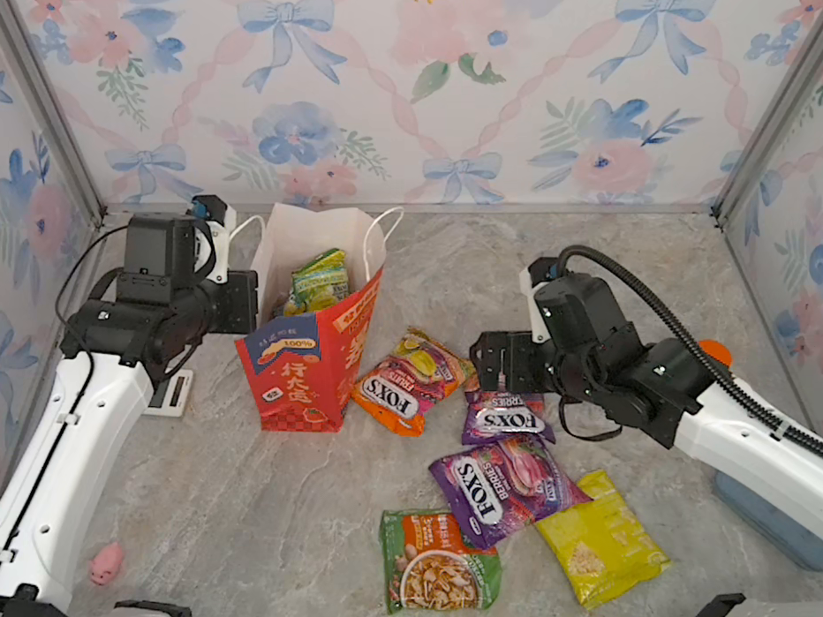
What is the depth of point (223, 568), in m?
0.833
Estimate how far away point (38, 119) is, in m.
1.066
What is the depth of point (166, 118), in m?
1.115
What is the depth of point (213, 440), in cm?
94.3
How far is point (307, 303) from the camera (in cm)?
90.3
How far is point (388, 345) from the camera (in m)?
1.042
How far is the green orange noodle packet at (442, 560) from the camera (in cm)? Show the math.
True size ≈ 15.2 cm
Edge pixels: (382, 560), (502, 560)
Size in pixels = 502 - 382 = 120 px
Focal length ≈ 660 px
Distance from the camera = focal length × true size / size in pixels = 660 × 15.2 / 120 = 83.6 cm
